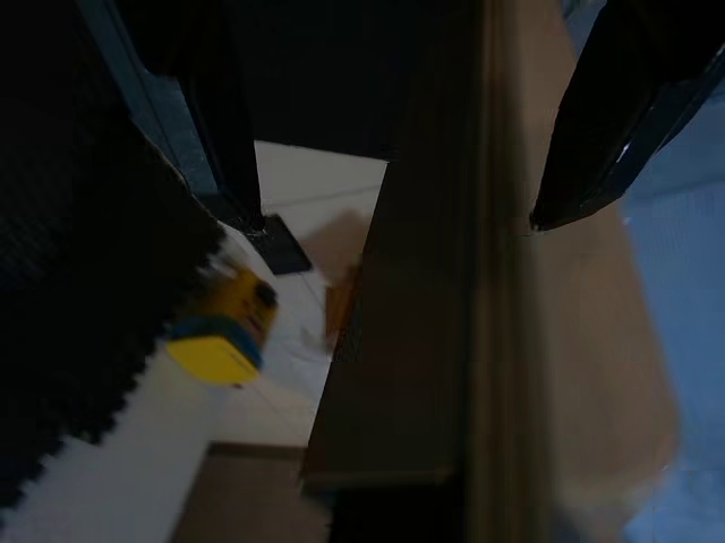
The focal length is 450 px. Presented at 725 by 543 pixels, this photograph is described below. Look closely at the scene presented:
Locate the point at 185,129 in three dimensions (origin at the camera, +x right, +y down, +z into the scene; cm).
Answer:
(-2.8, -2.4, 7.2)

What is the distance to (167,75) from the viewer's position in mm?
64

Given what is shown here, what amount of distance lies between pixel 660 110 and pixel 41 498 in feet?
3.914

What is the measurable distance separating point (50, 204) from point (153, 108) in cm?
100.4

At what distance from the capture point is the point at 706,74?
0.211 feet

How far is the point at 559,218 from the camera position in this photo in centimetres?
9.7

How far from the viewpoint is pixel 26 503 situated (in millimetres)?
888

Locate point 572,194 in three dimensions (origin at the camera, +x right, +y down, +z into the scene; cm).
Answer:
(4.3, -1.7, 9.1)

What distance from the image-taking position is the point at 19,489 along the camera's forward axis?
2.852 ft

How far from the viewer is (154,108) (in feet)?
0.226

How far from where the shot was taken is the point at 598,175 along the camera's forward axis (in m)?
0.084

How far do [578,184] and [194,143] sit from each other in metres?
0.073

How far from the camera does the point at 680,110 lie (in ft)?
0.224

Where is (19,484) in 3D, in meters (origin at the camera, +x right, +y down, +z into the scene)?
(-0.667, 0.403, 0.867)

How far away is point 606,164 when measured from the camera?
0.268ft
